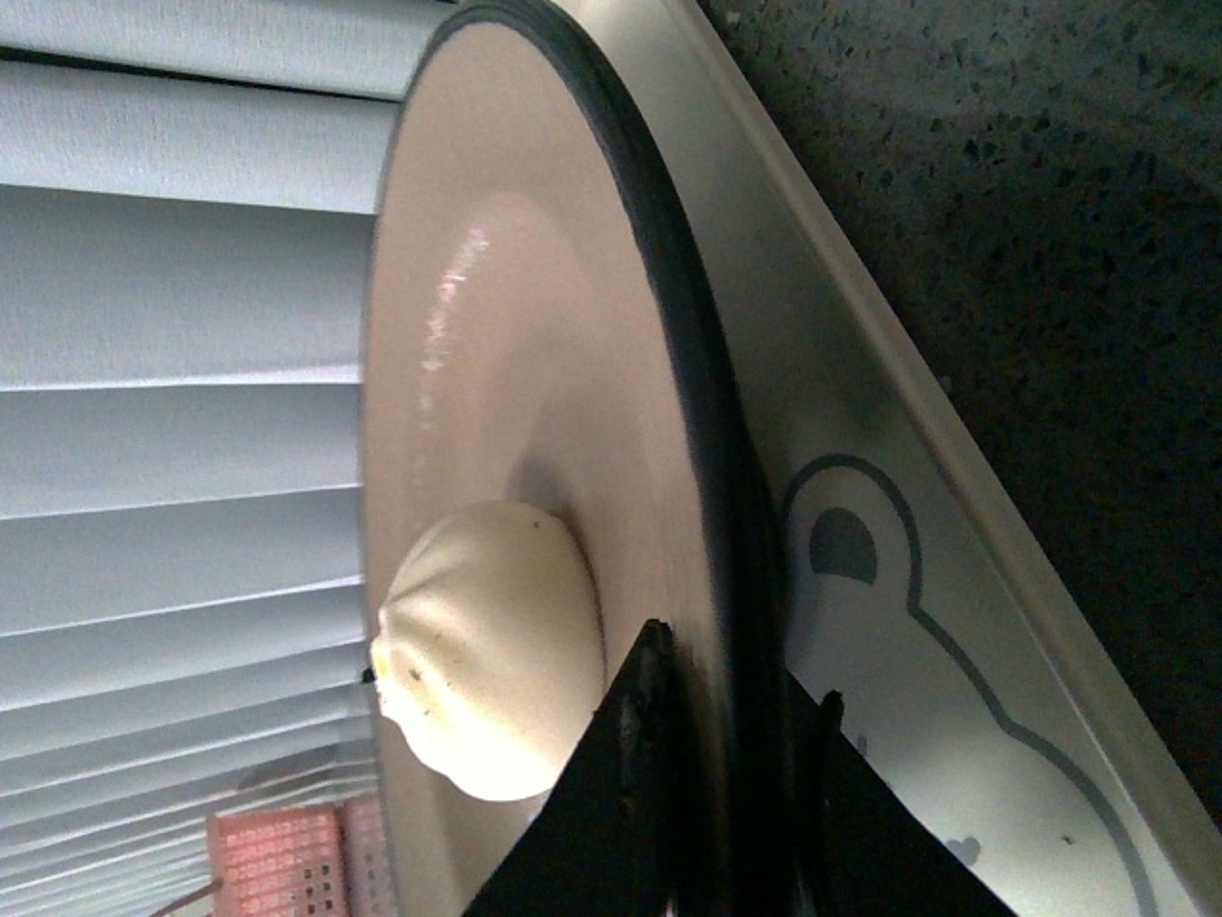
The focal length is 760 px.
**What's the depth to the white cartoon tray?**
10.8 cm

